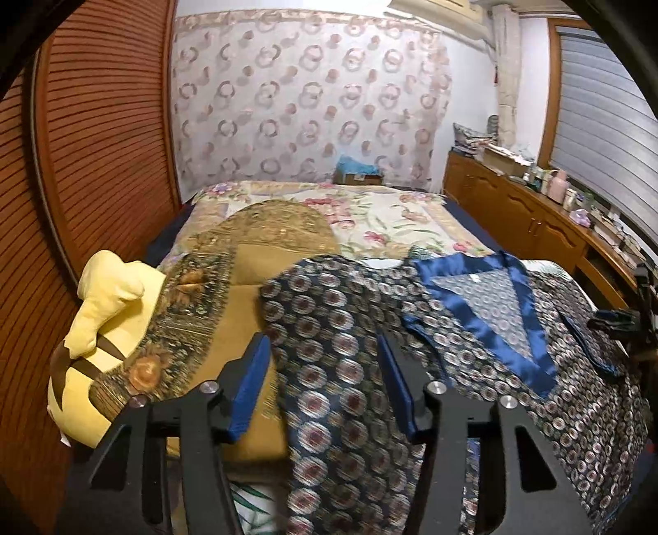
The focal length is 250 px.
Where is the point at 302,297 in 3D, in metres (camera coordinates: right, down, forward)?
(-0.015, 0.016, 0.194)

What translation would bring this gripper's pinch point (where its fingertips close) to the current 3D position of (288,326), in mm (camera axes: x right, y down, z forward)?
(-24, 1, 50)

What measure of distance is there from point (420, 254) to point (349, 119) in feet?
4.691

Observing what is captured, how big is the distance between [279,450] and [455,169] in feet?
7.789

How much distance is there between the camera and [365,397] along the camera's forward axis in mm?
141

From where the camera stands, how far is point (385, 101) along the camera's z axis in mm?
1611

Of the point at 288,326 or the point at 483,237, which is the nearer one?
the point at 288,326

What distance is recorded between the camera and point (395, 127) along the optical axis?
1747 millimetres

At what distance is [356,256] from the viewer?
2.622 feet

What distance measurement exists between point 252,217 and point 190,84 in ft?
6.345

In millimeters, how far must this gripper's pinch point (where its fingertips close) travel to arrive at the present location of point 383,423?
71

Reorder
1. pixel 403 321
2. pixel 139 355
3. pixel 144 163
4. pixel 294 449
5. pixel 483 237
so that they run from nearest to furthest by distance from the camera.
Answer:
pixel 294 449, pixel 139 355, pixel 403 321, pixel 144 163, pixel 483 237

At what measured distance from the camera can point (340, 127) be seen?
1.734 m

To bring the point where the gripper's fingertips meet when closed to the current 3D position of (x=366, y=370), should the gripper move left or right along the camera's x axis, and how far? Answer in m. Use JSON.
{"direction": "right", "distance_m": 0.029}

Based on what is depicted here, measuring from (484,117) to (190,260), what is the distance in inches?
103.92

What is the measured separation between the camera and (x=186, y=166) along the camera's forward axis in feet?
5.631

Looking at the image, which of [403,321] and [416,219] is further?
[416,219]

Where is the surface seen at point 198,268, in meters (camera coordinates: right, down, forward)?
(-0.124, -0.008, 0.235)

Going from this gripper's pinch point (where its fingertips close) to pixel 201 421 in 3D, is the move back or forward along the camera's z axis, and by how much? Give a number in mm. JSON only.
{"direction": "back", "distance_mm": 73}

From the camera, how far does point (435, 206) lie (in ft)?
4.197

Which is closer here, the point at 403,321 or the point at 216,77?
the point at 403,321

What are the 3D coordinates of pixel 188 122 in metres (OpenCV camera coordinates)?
(-1.033, -1.193, 1.498)

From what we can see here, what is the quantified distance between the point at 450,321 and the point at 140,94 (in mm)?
1070

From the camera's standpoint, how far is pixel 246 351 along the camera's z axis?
0.098 m

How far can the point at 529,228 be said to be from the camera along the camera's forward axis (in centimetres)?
119.1

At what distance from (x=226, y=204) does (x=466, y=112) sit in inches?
84.95

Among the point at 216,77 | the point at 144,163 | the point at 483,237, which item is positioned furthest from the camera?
the point at 216,77
